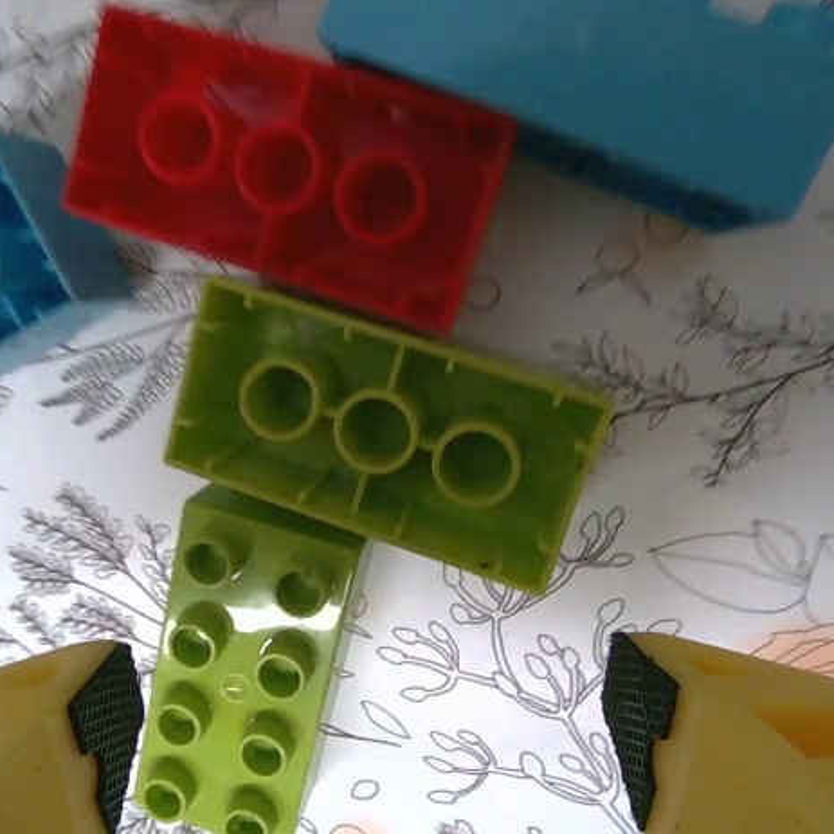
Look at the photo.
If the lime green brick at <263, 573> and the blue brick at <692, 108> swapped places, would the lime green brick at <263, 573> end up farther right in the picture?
Yes

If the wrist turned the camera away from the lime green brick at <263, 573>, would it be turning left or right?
Right

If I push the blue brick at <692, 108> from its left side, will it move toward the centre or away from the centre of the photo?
Away from the centre

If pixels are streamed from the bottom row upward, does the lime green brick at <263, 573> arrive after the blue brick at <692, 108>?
No

